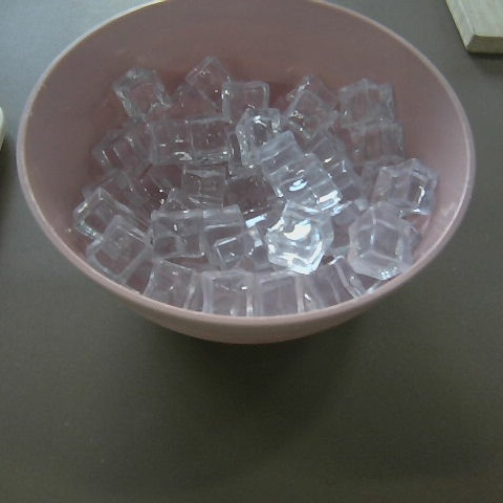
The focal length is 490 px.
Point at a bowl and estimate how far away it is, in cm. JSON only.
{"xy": [275, 42], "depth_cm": 25.1}
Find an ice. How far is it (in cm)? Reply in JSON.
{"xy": [384, 238], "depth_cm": 19.5}
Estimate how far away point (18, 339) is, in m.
0.249
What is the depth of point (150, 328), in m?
0.253
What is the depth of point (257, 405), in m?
0.232
